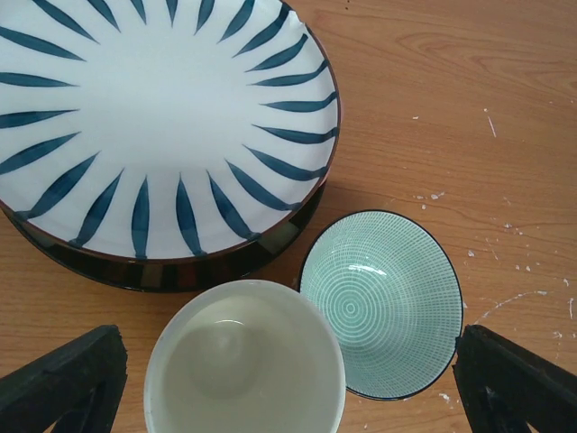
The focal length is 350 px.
On the screen, to get to the bowl @ 380,277, which vertical direction does the mug need to take?
Up.
Which horizontal direction in the frame leads the bowl @ 380,277 to the mug?
Left.
